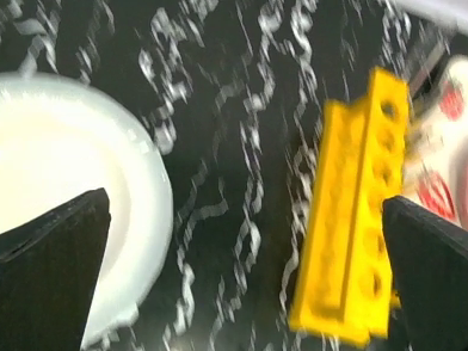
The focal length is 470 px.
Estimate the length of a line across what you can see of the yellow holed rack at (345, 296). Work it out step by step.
Actual size ≈ 25.2 cm
Edges: (339, 338), (384, 71)
Size in pixels = √((384 − 339)² + (338 − 71)²) = 271 px
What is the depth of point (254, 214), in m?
0.45
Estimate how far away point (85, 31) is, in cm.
44.1
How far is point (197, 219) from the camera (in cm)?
42.3
